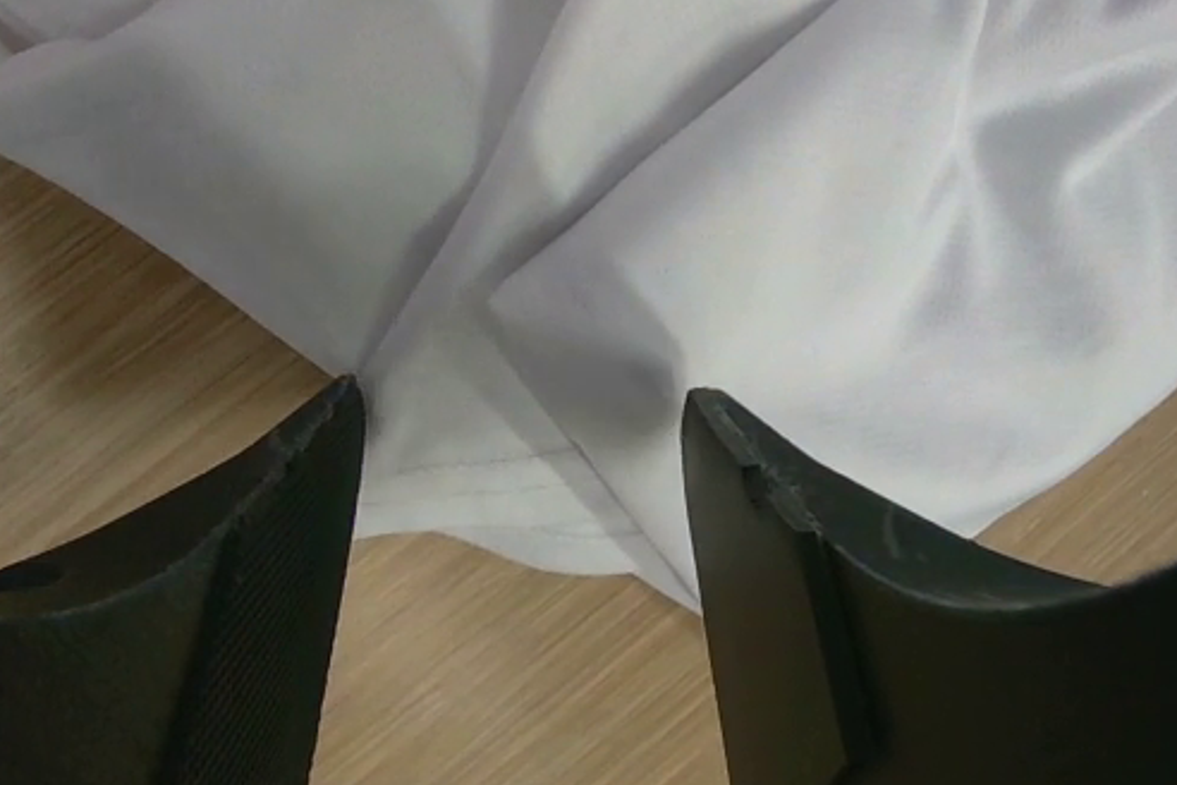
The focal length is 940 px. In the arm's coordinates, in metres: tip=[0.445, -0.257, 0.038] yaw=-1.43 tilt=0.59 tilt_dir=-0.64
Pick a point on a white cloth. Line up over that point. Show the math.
White cloth: at (407, 13)
Spot straight below the gripper: (514, 385)
Offset right in the image: about -0.015 m
Offset up in the image: about 0.061 m
Image right, in the arm's axes = (cos(yaw), sin(yaw)) = (cos(-1.43), sin(-1.43)) = (0.140, -0.990)
Image up, in the arm's axes = (-sin(yaw), cos(yaw)) = (0.990, 0.140)
Move = offset right * image right + offset up * image up = -0.015 * (0.140, -0.990) + 0.061 * (0.990, 0.140) = (0.058, 0.023) m
Goal = tip + move = (0.445, -0.257) + (0.058, 0.023) = (0.503, -0.234) m
Distance to move = sqrt(0.058^2 + 0.023^2) = 0.062 m
Lined up already (within 0.02 m)? 0.062 >= 0.02, so no
